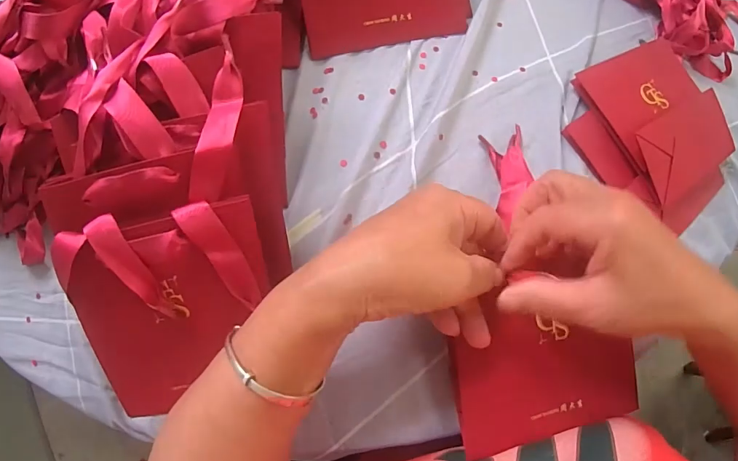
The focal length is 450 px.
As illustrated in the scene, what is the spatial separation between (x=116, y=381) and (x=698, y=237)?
494mm

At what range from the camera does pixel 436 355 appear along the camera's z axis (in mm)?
300

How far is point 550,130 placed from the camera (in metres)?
0.34

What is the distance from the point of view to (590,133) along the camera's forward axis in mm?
338

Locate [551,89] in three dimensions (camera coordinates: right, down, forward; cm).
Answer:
(15.5, -12.4, 35.3)

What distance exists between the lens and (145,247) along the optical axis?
23.1 centimetres

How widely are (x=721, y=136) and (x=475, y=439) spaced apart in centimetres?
36.8

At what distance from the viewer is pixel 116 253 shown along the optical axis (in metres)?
0.22

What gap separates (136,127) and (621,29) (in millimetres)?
450

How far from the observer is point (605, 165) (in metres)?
0.33

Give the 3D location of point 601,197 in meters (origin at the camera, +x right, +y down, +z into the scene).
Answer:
(0.122, -0.018, 0.215)

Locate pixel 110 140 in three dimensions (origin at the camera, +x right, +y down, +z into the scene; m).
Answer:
(-0.158, -0.054, 0.235)

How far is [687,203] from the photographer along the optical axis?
1.071 feet

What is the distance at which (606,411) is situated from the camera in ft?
0.89

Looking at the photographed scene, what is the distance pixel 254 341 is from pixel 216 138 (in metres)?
0.11

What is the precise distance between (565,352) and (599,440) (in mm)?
67

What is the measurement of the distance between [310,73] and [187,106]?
0.13 metres

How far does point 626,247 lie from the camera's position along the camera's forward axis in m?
0.19
